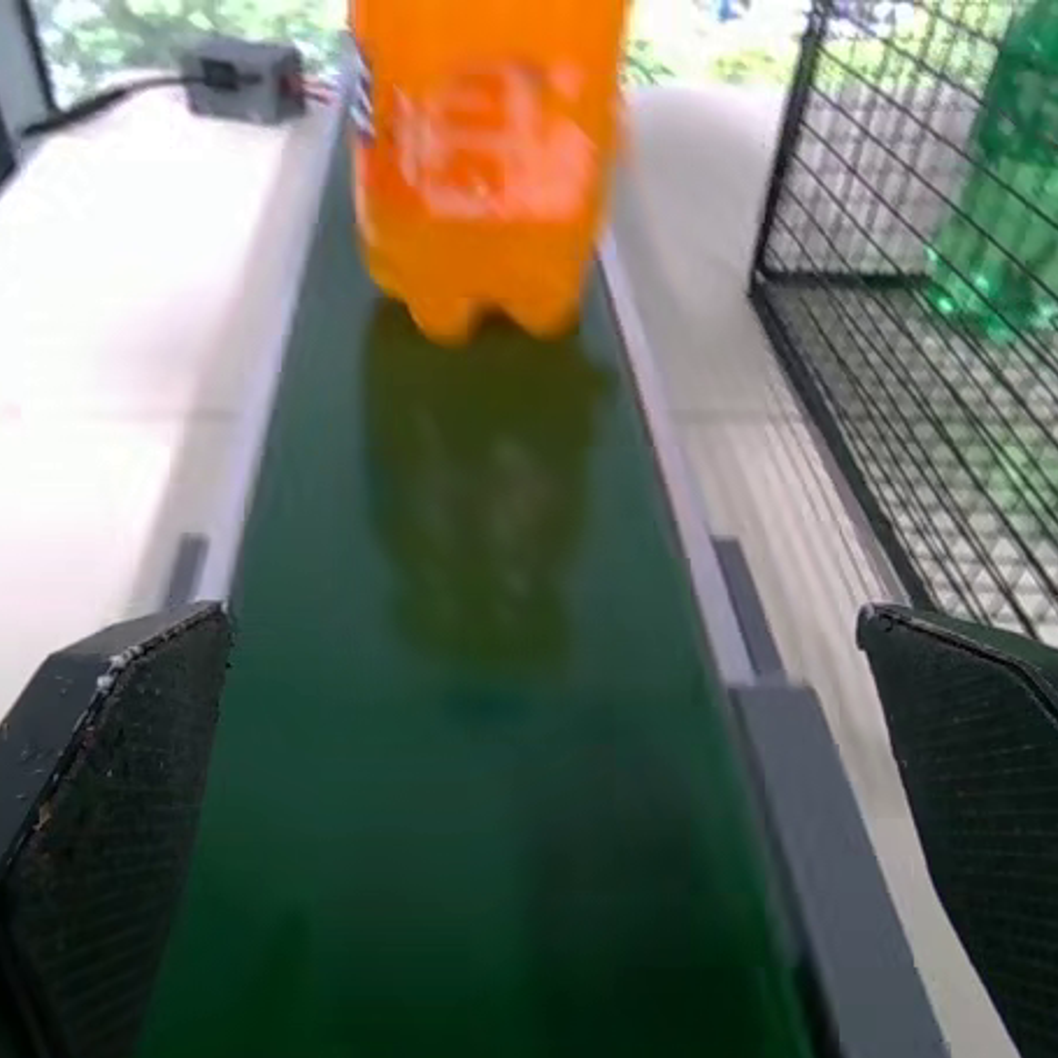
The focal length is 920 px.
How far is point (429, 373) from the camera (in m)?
0.217
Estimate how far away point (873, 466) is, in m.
0.309
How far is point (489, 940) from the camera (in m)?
0.119
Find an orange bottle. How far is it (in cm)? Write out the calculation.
Location: (484, 103)
Endpoints: (354, 170), (608, 170)
Span in the image = 608 - 354 = 254 px
Real span ≈ 5.6 cm
Distance = focal length * real span / span in the image = 920 * 5.6 / 254 = 20.3 cm
